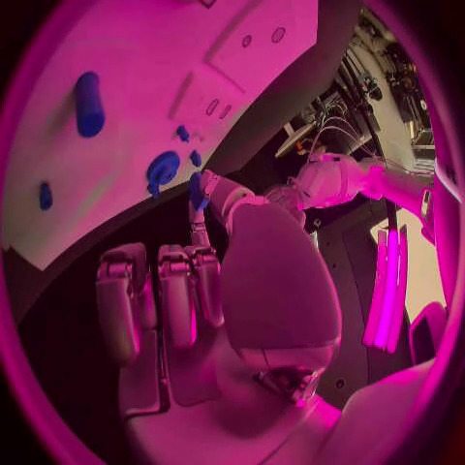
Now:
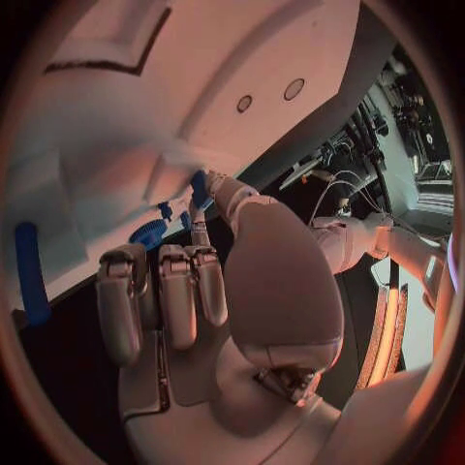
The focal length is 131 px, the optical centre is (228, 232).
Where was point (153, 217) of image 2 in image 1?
[170, 146]
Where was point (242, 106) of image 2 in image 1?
[245, 42]
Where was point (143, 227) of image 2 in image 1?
[161, 156]
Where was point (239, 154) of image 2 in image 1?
[242, 88]
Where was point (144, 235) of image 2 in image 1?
[162, 163]
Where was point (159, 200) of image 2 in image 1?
[181, 117]
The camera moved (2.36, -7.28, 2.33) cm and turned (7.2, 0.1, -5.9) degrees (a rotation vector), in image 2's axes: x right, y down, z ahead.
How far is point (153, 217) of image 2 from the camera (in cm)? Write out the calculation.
Match in image 1: (170, 146)
Lens distortion: too large to triangulate
Depth ≈ 15.8 cm
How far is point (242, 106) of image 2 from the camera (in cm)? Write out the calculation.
Match in image 1: (245, 42)
Lens distortion: too large to triangulate
Depth ≈ 7.6 cm
